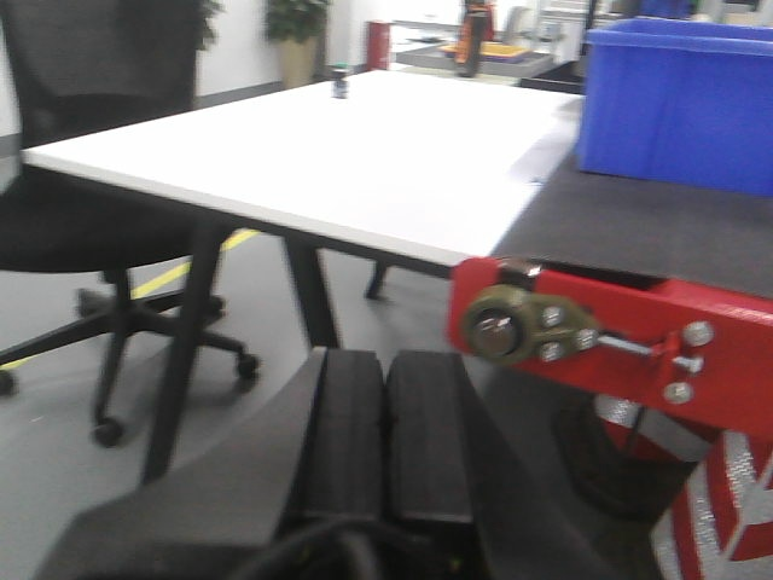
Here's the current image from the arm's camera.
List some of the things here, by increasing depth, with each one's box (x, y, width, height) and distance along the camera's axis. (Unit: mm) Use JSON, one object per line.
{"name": "blue plastic bin", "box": [576, 18, 197, 178], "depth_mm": 724}
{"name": "small dark bottle", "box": [332, 64, 17, 35], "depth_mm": 1485}

